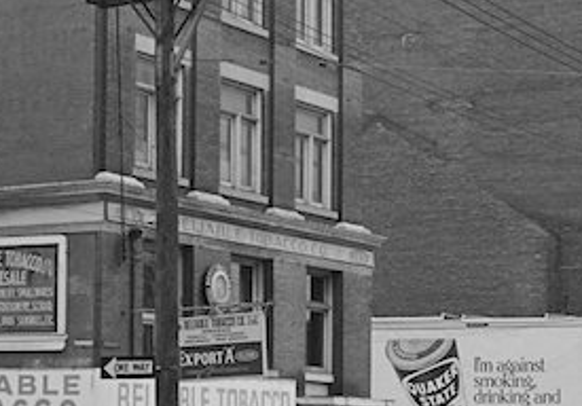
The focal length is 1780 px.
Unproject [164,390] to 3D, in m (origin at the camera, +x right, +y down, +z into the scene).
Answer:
(-1.68, 2.48, 23.53)

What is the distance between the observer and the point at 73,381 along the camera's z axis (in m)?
30.8

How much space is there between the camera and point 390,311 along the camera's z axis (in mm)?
56541

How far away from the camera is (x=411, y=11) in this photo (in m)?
60.0

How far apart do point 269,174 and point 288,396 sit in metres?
4.59

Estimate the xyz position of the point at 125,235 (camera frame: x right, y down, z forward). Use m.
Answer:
(-2.94, 0.58, 31.64)

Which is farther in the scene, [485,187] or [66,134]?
[485,187]

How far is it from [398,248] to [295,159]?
19215 millimetres

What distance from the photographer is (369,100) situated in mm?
59490

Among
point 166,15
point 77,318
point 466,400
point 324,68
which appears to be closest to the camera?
point 166,15

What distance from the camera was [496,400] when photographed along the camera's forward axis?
175 feet

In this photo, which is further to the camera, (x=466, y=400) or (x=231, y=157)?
(x=466, y=400)

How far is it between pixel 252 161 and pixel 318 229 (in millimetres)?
2300

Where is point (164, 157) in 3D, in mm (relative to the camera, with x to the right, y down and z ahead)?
(-1709, -615, 24005)

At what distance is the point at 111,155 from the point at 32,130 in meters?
1.56

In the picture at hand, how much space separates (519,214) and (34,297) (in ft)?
87.6

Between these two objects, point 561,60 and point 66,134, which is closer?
point 66,134

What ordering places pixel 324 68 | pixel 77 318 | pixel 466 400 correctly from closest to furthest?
pixel 77 318
pixel 324 68
pixel 466 400

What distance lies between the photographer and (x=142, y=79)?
3295 centimetres

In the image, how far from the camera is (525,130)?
56823mm

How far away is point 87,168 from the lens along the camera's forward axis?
31.5m

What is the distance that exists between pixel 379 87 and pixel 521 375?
37.9 feet

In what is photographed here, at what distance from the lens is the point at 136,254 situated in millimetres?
31964
